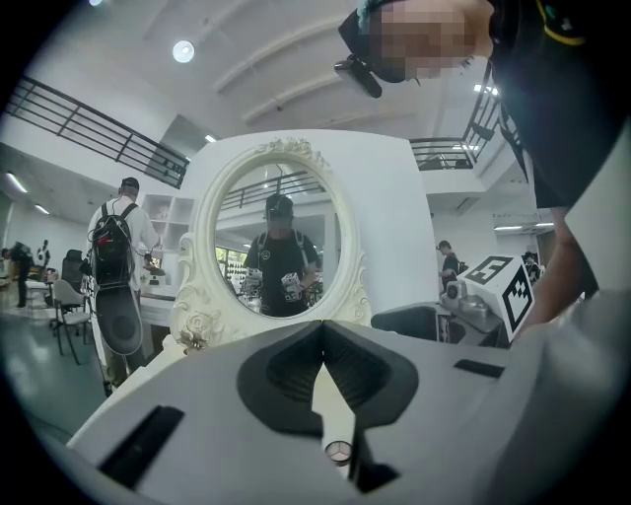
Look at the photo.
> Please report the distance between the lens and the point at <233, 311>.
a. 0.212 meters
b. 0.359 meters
b
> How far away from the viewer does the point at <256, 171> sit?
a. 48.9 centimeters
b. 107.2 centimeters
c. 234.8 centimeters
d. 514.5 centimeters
a
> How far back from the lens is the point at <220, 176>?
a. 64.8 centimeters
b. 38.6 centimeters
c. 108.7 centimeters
b
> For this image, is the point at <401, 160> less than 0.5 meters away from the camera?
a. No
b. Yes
a
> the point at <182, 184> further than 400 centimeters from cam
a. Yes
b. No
b
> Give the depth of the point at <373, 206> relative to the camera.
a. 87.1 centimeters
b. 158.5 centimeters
a
